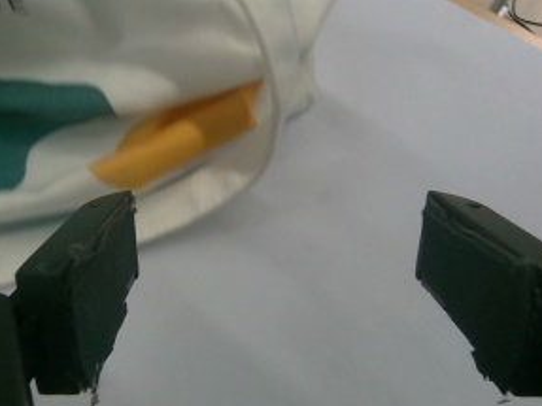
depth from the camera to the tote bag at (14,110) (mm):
187
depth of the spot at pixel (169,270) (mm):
187
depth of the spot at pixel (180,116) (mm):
191
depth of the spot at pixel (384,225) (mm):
223
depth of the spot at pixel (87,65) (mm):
197
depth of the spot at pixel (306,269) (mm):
202
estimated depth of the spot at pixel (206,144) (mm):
192
